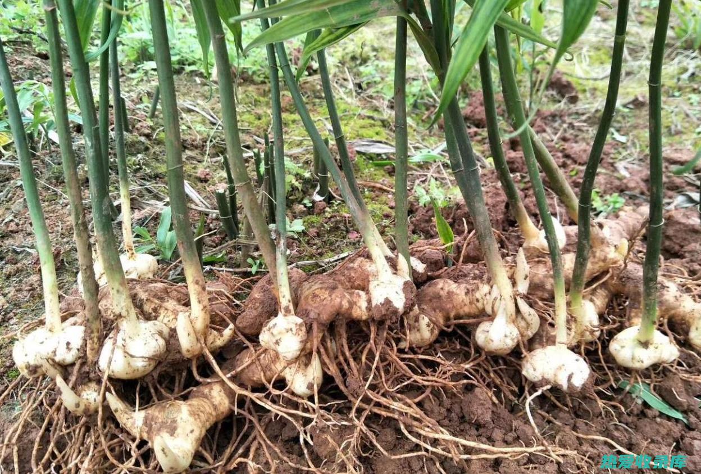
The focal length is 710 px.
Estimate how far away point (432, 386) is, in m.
0.435
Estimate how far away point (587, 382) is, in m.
0.418
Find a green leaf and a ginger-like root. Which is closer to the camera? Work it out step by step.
Green leaf: at (652, 400), depth ~ 44.4 cm
Ginger-like root: at (48, 350), depth ~ 40.3 cm
Compare the depths: 40.3 < 44.4
Closer to the camera: ginger-like root
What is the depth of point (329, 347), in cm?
43.3
